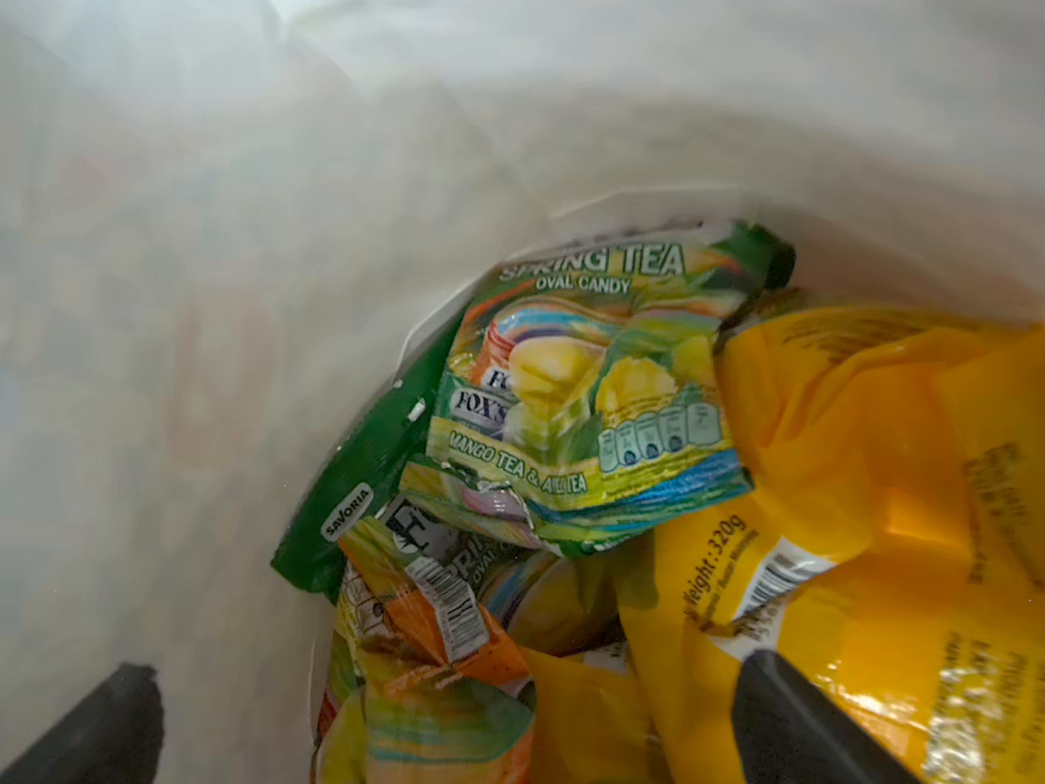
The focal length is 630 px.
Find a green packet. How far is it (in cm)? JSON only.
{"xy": [581, 446], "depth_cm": 21.0}
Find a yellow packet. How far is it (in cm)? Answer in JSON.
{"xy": [900, 418], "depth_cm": 14.9}
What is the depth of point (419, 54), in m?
0.147
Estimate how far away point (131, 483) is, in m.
0.150
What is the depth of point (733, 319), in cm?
20.4
